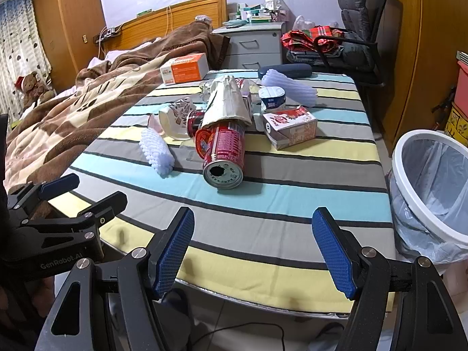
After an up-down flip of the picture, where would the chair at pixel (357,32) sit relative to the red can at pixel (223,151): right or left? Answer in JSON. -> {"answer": "right"}
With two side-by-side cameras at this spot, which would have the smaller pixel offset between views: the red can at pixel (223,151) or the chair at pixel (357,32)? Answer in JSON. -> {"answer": "the chair"}
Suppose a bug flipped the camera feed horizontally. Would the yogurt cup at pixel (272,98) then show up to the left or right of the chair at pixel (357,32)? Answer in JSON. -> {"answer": "right"}
